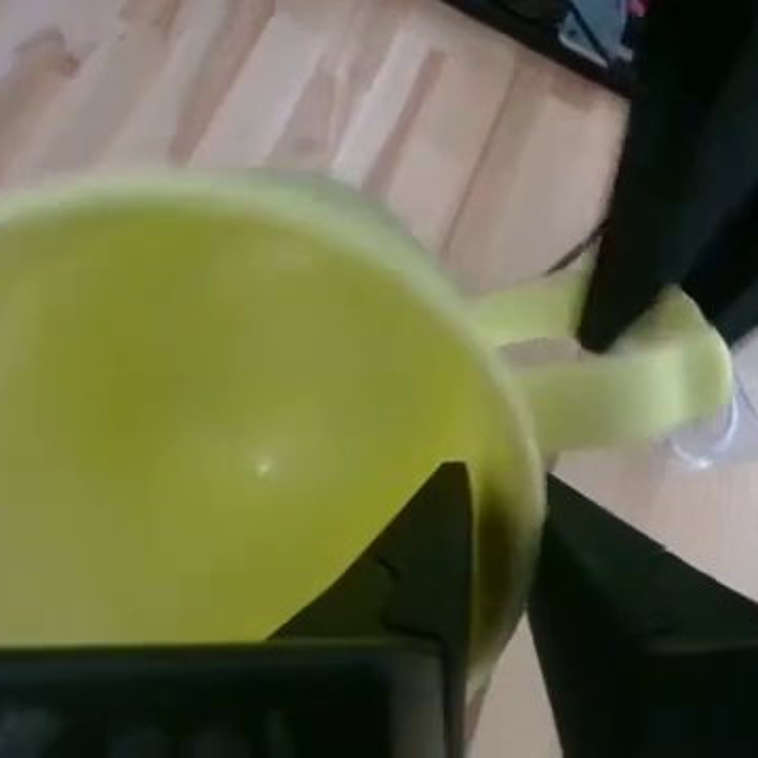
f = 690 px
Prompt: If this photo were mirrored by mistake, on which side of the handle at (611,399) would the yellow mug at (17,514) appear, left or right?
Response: right

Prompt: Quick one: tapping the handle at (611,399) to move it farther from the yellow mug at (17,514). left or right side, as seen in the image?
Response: left

